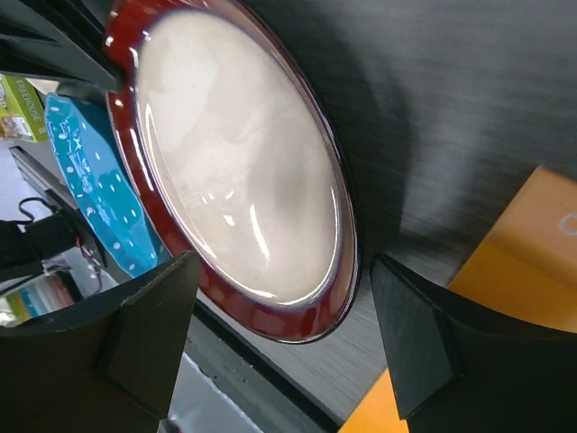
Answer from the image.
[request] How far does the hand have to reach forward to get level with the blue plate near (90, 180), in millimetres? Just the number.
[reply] 190
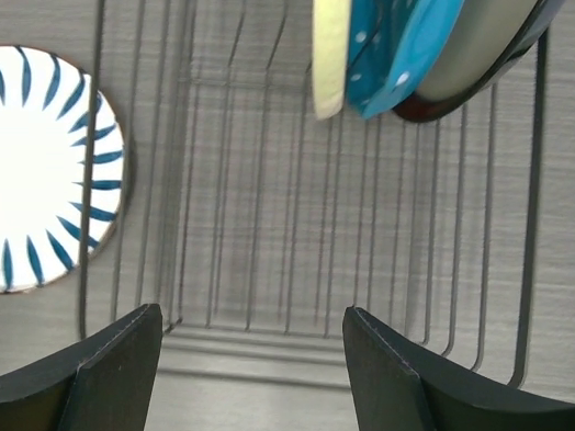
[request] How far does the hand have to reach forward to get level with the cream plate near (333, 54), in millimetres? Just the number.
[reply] 125
